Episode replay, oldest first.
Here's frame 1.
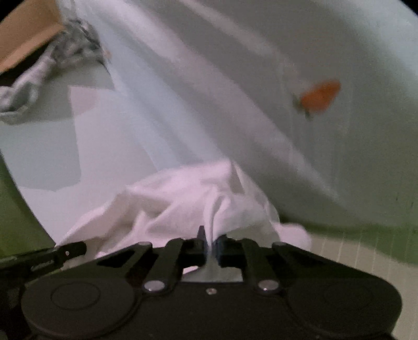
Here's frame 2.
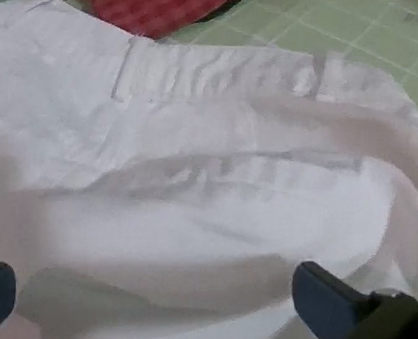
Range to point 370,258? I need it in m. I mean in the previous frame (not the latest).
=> 0.257
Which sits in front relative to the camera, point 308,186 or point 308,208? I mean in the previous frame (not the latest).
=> point 308,186
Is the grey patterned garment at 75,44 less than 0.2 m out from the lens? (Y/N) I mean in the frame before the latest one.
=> N
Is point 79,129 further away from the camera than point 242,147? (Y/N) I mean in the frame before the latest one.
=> Y
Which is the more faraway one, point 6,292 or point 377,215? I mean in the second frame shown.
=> point 377,215
